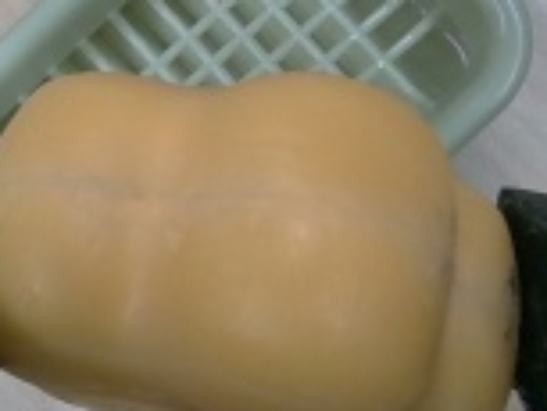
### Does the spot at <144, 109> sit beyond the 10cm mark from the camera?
no

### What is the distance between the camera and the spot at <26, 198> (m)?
0.075

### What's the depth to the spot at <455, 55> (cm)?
17.9

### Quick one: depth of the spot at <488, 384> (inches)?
3.3

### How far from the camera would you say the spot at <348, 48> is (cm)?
18.4

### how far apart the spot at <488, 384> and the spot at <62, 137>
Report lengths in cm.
5.1

